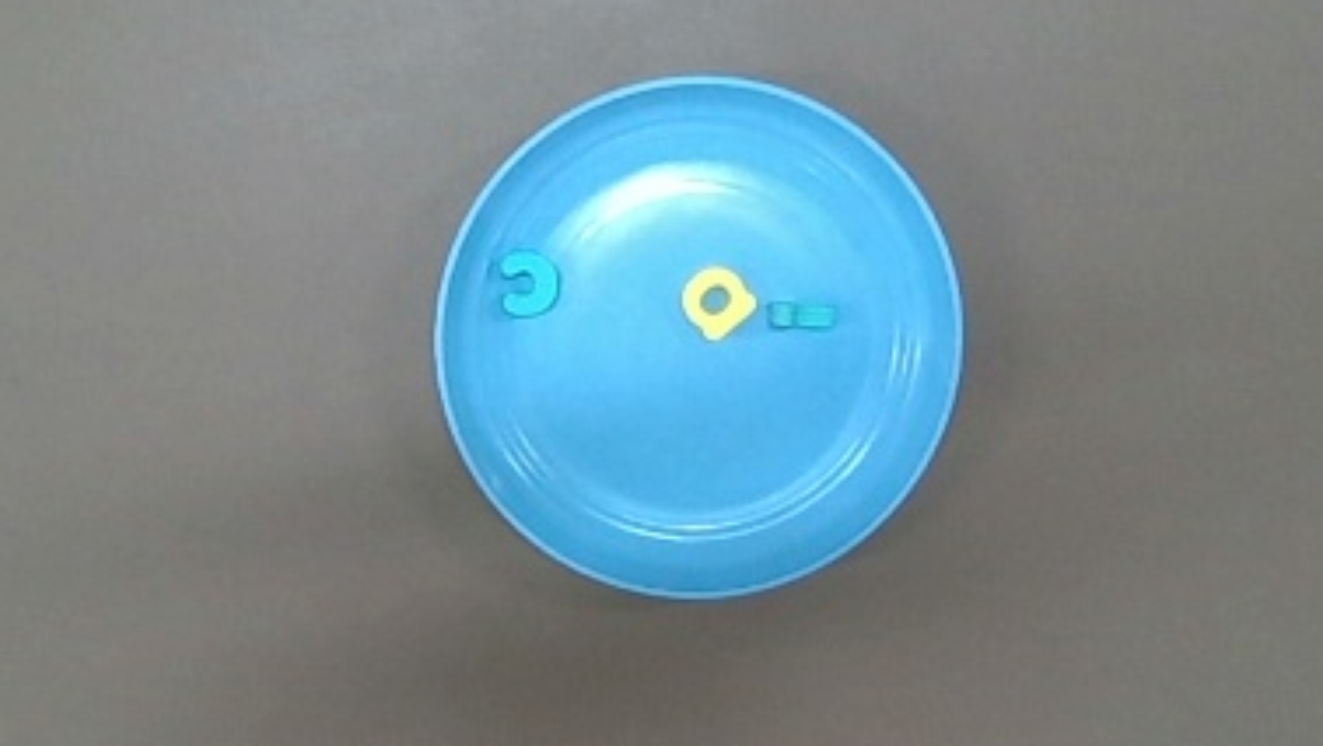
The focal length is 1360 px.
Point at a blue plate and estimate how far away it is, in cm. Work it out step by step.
Pixel: (701, 292)
Edges: (513, 524), (884, 152)
Size in the image = sqrt((884 - 513)**2 + (524 - 152)**2) = 525 px
True size ~ 19.7 cm
Depth = focal length * true size / size in the image = 1360 * 19.7 / 525 = 51.0 cm
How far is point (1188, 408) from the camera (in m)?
0.537
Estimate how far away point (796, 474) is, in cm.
53.4
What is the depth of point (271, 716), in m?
0.563
